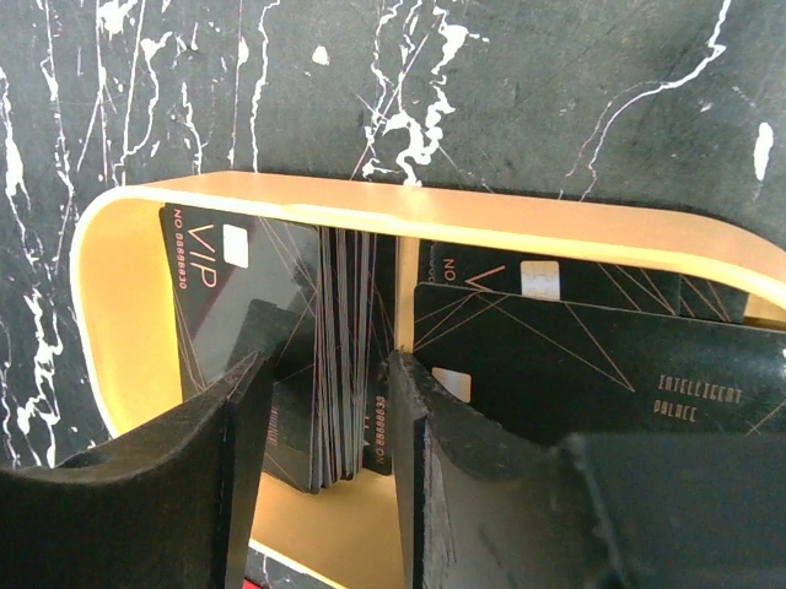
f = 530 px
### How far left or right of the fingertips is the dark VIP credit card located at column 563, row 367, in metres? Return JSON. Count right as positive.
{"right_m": 0.055}

